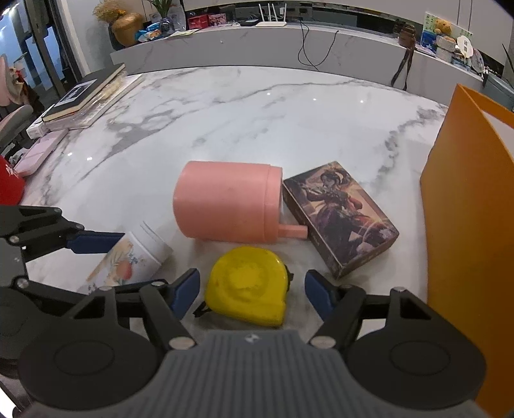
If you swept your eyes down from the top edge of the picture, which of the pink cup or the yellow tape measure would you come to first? the pink cup
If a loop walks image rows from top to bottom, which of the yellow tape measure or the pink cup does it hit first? the pink cup
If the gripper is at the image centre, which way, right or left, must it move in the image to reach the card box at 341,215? right
